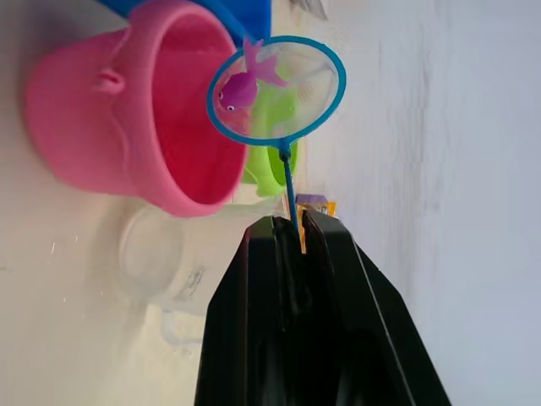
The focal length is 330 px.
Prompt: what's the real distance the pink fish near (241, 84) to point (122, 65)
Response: 2.3 inches.

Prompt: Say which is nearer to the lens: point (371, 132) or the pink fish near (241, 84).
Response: The pink fish near (241, 84).

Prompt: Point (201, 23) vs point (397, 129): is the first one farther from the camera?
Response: Nope.

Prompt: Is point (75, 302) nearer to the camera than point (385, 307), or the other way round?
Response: Point (385, 307).

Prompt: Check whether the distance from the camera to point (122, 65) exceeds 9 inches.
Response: Nope.

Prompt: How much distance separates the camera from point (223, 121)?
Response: 6.7 inches.

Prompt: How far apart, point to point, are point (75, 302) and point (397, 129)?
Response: 27.1 inches.

